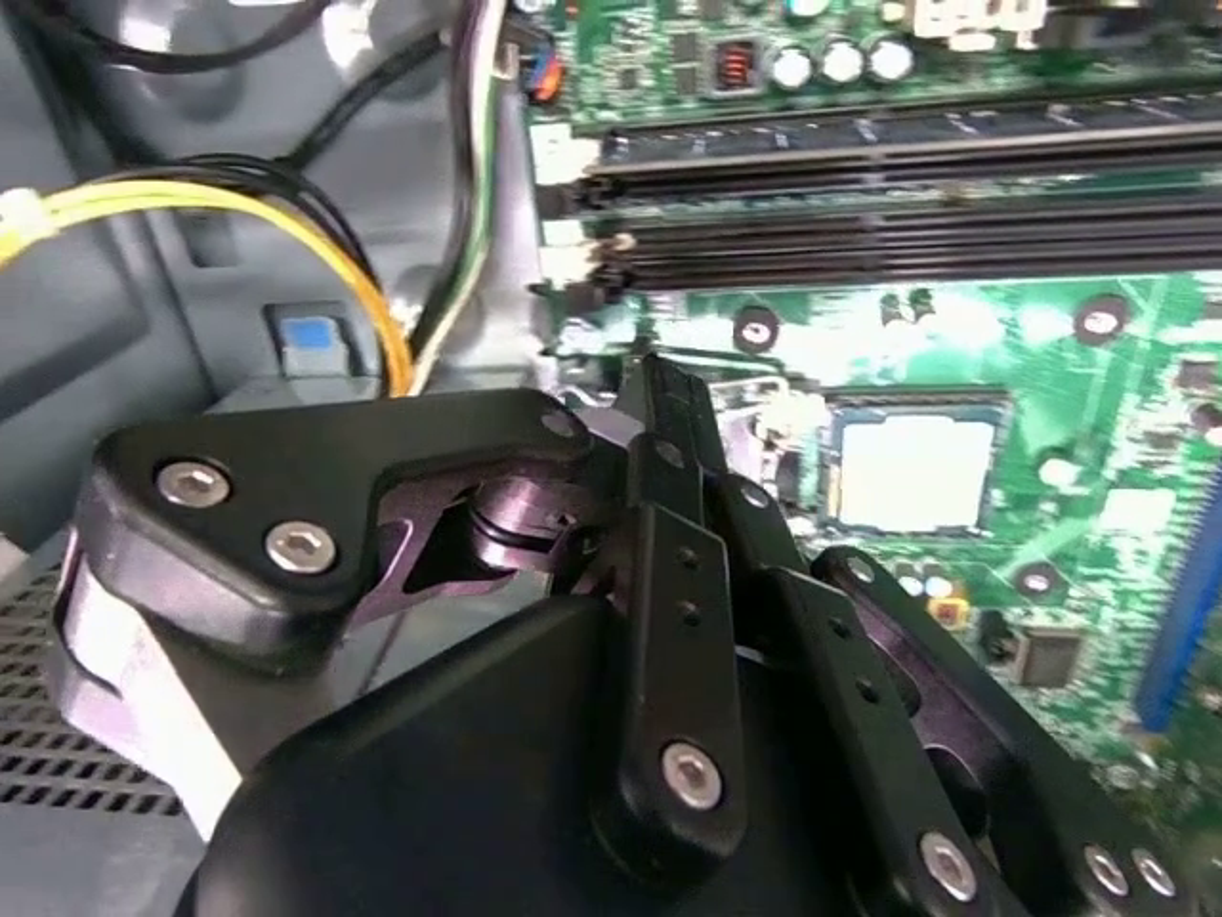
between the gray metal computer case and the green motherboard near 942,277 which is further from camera the gray metal computer case
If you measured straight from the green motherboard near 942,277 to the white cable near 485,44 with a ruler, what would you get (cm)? 10.6 cm
